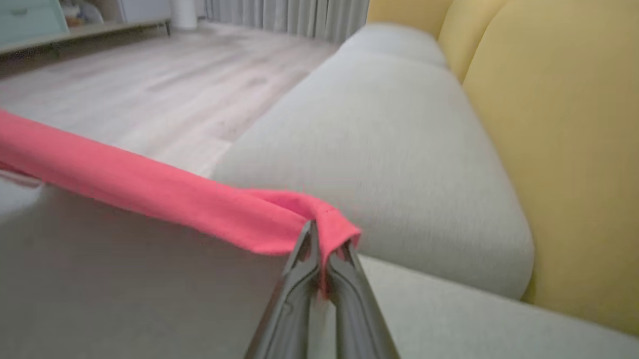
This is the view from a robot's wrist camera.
Q1. At what distance from the camera does the back cushions at column 570, row 152 appear?
A1. 0.427m

Q2. Between the spot at column 473, row 80 and the back cushions at column 570, row 152, what's the distance?
A2. 0.738m

Q3. The spot at column 384, row 276 is how far from the camera?
A3. 0.275m

Q4. From where the camera sits, does the spot at column 176, row 309 lie nearer than the spot at column 473, row 80?
A4. Yes

Q5. How far off is the spot at column 60, row 100 from whoever took this picture?
A5. 1.310m

